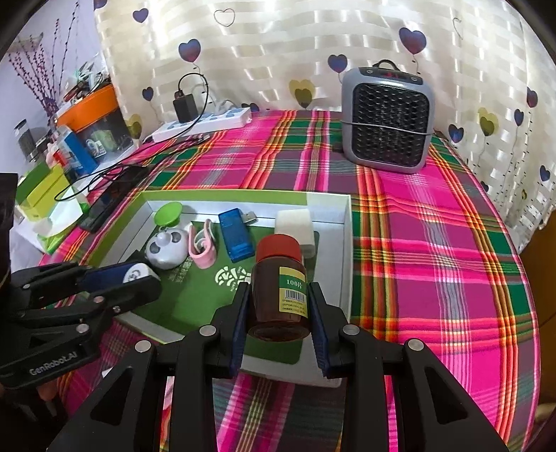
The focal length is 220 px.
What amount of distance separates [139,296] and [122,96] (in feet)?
1.835

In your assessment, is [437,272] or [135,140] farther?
[135,140]

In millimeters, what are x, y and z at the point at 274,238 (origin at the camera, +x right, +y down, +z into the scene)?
(-2, 7, 124)

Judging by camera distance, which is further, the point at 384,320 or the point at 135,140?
the point at 135,140

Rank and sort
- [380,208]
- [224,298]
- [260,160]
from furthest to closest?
1. [260,160]
2. [380,208]
3. [224,298]

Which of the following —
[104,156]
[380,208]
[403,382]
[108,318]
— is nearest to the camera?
[403,382]

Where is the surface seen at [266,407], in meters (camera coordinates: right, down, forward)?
(-0.007, 0.115, 0.103)

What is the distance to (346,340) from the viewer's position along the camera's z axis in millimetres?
70

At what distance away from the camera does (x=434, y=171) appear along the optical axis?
0.835 ft

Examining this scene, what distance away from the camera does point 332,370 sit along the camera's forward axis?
0.208 feet

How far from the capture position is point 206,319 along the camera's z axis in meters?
0.149

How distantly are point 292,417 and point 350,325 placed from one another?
0.084 metres

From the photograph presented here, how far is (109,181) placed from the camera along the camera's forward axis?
0.334m

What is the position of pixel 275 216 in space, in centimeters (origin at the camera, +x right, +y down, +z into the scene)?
(-0.2, -0.8, 19.1)

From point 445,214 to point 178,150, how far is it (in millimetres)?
453

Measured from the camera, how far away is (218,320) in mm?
84

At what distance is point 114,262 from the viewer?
0.192 metres

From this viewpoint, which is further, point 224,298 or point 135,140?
point 135,140

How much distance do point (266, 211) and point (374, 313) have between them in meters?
0.131

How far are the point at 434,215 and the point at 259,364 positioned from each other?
0.733ft

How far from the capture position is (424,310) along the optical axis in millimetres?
131

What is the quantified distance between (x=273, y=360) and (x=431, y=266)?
5.91 inches

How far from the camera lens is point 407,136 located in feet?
0.680
